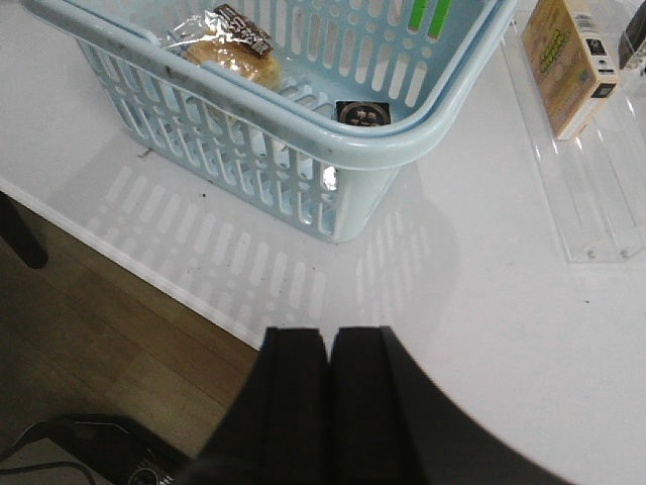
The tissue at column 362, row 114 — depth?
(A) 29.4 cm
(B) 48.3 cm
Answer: B
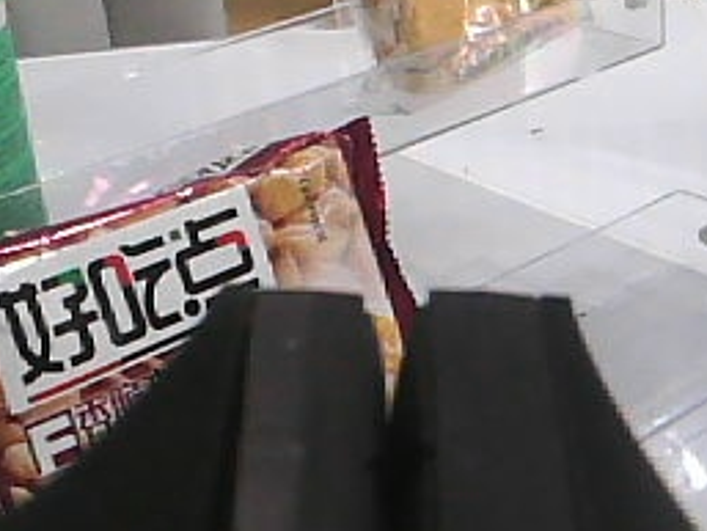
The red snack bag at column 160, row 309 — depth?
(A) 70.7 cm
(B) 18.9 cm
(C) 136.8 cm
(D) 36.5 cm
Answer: D
